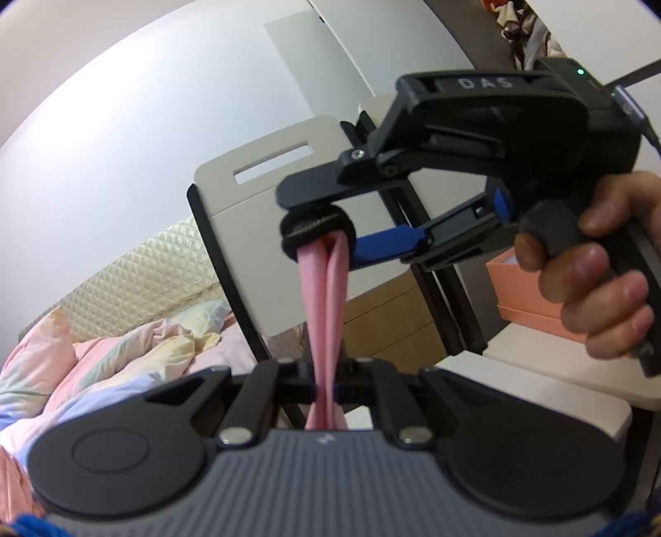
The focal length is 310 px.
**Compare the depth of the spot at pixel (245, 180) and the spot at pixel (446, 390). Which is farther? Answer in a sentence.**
Looking at the spot at pixel (245, 180) and the spot at pixel (446, 390), the one further back is the spot at pixel (245, 180).

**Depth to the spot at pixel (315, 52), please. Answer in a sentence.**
The spot at pixel (315, 52) sits 51.2 inches from the camera.

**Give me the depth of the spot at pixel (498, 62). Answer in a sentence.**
The camera is separated from the spot at pixel (498, 62) by 25.9 inches.

